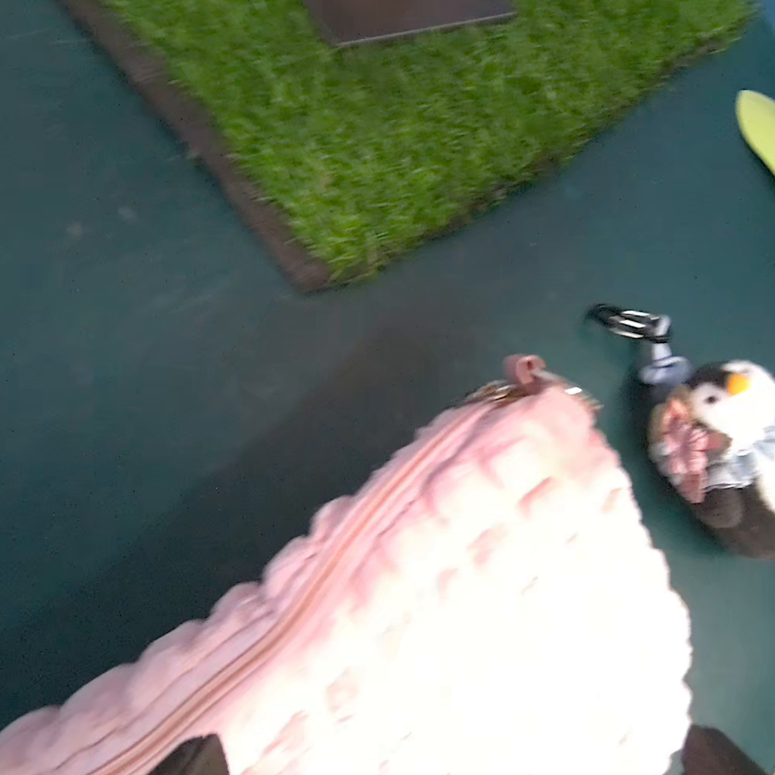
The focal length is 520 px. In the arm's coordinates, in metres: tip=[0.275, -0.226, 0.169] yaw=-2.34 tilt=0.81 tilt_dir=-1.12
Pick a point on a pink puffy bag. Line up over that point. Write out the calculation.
Pink puffy bag: pixel (441, 694)
Spot straight below the gripper: (374, 678)
Gap right in the image ~ 0.023 m
Gap up in the image ~ -0.006 m
Image right, in the arm's axes = (cos(yaw), sin(yaw)) = (cos(-2.34), sin(-2.34)) = (-0.696, -0.718)
Image up, in the arm's axes = (-sin(yaw), cos(yaw)) = (0.718, -0.696)
Move = gap right * image right + gap up * image up = 0.023 * (-0.696, -0.718) + (-0.006) * (0.718, -0.696) = (-0.020, -0.012) m
New position = tip + move = (0.275, -0.226) + (-0.020, -0.012) = (0.255, -0.238) m
Distance to move = sqrt((-0.020)**2 + (-0.012)**2) = 0.023 m
Lined up already (within 0.02 m)? 0.023 >= 0.02, so no
